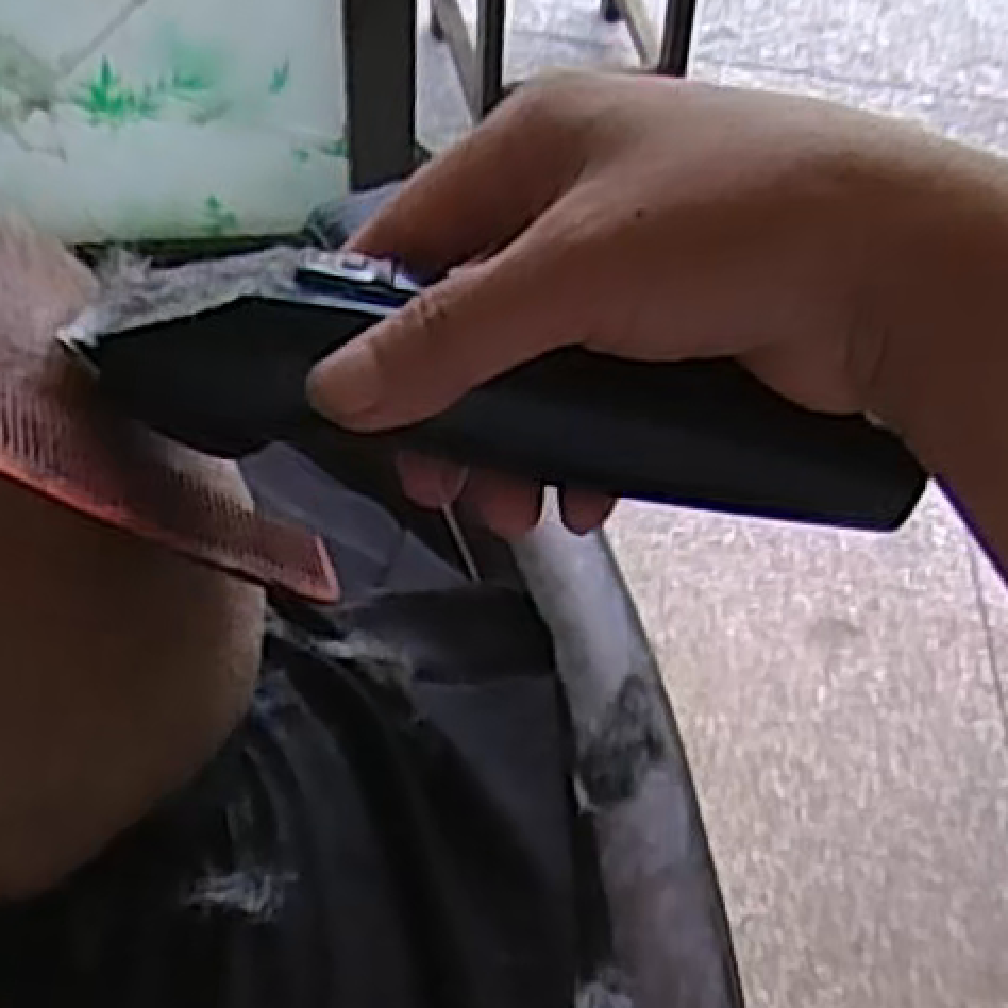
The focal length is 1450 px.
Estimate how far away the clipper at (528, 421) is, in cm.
30.4
